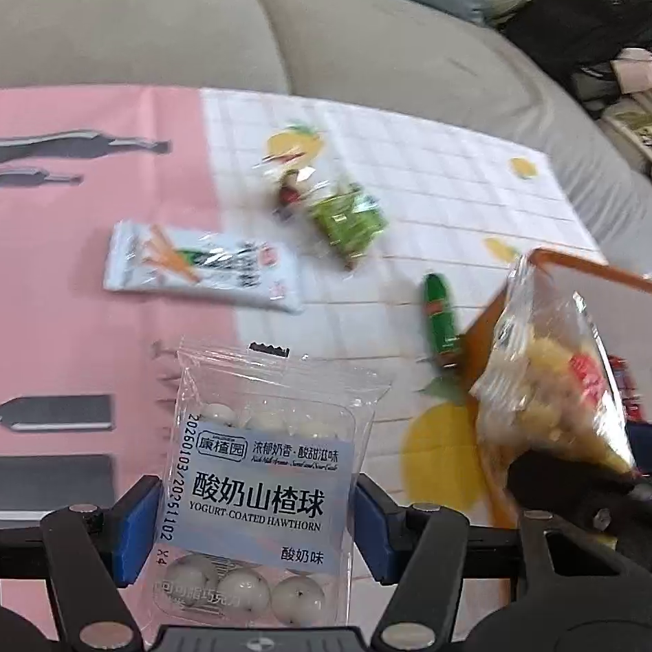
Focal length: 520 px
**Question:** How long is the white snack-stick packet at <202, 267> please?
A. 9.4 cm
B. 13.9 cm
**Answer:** B

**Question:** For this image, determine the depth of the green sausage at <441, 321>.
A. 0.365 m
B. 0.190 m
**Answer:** A

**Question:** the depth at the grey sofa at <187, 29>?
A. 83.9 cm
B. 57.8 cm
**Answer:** B

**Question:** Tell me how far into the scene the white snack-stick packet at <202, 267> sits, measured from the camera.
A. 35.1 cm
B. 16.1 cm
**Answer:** A

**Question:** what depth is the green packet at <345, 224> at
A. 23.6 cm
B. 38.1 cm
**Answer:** B

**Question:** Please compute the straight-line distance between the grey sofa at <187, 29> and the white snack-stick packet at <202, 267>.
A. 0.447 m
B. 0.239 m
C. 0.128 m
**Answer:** A

